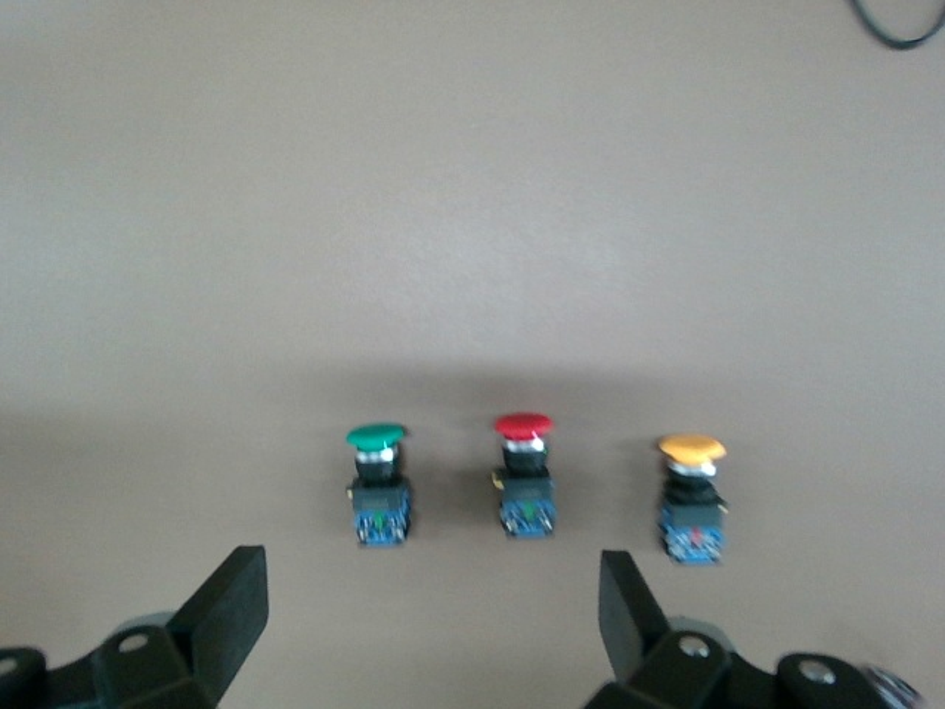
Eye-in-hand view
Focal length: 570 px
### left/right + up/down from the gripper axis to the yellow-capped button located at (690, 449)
It's 151 millimeters right and 24 millimeters down.

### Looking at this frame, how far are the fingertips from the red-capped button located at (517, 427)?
The gap is 214 millimeters.

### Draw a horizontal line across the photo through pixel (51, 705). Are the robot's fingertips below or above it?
The robot's fingertips appear above pixel (51, 705) in the photo.

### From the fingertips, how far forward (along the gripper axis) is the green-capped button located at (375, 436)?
214 millimeters ahead.

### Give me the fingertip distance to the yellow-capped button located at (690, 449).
It measures 254 millimeters.

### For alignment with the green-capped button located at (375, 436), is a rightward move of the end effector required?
No.

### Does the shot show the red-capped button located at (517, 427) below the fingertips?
No.

